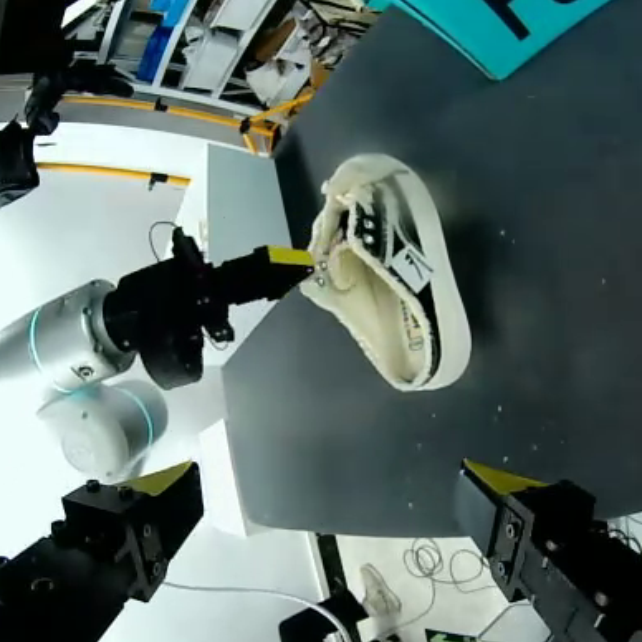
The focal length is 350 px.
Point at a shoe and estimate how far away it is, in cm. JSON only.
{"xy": [383, 277], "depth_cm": 25.8}
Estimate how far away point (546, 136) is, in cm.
20.7
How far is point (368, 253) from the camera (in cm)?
25.4
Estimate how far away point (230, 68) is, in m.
1.607
